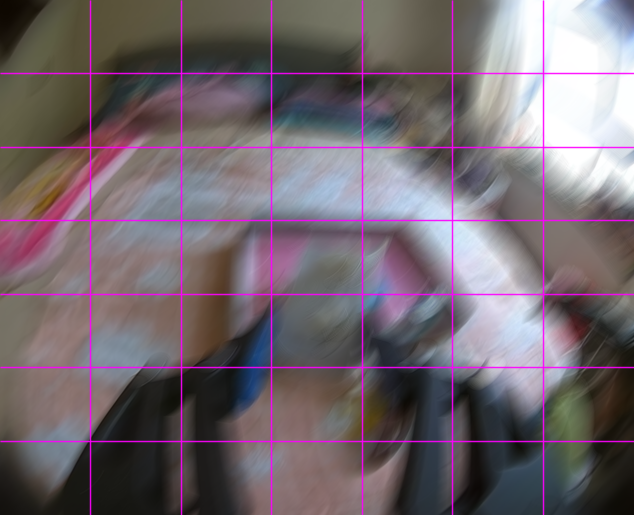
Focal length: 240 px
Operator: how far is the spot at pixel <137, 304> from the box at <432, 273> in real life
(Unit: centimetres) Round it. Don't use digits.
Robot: forty-five centimetres
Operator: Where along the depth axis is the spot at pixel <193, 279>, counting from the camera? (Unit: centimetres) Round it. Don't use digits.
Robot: thirty-one centimetres
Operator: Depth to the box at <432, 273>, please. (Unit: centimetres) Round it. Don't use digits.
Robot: thirty-seven centimetres
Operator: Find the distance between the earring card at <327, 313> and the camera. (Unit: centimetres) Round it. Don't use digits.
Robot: eleven centimetres
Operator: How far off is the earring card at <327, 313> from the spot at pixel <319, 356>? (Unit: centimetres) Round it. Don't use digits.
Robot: two centimetres
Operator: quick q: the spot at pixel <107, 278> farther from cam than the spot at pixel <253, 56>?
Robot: no
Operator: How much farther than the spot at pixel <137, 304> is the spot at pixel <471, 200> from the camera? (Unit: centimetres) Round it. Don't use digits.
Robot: one hundred five centimetres
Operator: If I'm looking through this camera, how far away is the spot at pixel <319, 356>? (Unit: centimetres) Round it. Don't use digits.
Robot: ten centimetres
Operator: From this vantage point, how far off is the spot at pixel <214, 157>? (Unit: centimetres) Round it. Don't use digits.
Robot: sixty-one centimetres
